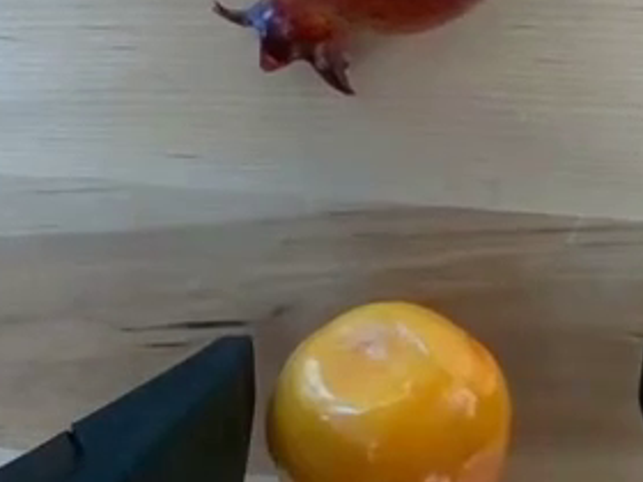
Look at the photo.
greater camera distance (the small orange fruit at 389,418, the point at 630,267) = the point at 630,267
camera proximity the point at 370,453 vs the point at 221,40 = the point at 370,453
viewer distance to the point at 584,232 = 4.4 inches
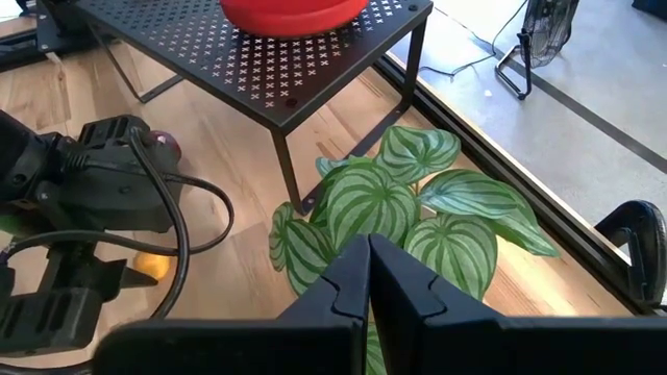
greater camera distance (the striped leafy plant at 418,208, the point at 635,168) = the point at 635,168
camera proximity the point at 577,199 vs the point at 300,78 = the point at 300,78
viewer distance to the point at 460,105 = 65.5 inches
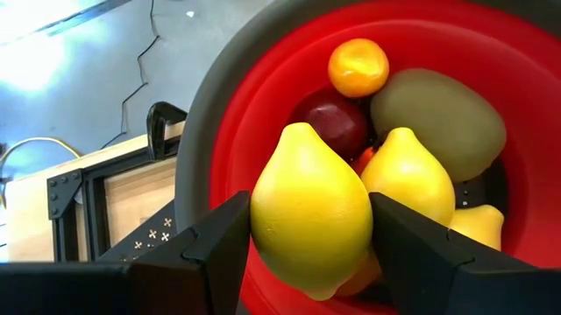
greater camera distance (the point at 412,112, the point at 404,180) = the point at 412,112
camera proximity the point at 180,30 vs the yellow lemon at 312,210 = the yellow lemon at 312,210
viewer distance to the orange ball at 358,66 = 5.7 inches
